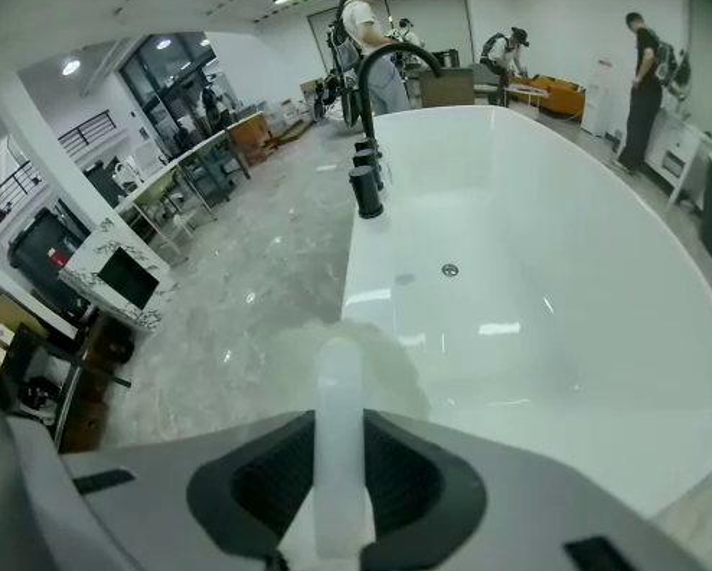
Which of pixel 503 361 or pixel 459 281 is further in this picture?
pixel 459 281

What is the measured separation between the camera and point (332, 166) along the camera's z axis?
2159mm

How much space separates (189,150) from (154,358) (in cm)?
245.3

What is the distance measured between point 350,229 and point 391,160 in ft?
1.545

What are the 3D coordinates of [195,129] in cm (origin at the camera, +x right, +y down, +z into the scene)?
(-470.3, -486.6, 489.8)

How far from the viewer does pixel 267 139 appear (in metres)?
3.347

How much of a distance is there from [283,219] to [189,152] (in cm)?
174.5

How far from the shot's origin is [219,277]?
4.667 ft

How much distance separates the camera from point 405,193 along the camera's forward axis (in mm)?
1159

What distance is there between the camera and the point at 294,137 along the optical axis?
367.6 cm

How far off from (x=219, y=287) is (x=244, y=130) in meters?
3.091

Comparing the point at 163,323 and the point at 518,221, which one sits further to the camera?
the point at 163,323

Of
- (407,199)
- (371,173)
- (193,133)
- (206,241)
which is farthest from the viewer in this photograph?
(193,133)

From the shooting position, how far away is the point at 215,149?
242.7cm

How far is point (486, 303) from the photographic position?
0.718m

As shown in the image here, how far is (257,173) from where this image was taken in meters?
2.863

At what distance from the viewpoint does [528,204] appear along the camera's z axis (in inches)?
31.59

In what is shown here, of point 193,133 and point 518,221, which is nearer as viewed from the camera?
point 518,221

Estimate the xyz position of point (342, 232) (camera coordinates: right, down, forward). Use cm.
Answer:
(-8.4, -33.4, 136.8)

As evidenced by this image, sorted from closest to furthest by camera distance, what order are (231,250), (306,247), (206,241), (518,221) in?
(518,221), (306,247), (231,250), (206,241)

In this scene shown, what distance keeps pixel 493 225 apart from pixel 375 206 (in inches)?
32.52

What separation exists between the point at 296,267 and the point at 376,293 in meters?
1.045

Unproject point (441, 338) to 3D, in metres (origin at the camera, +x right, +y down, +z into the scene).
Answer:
(0.283, 0.169, 0.681)
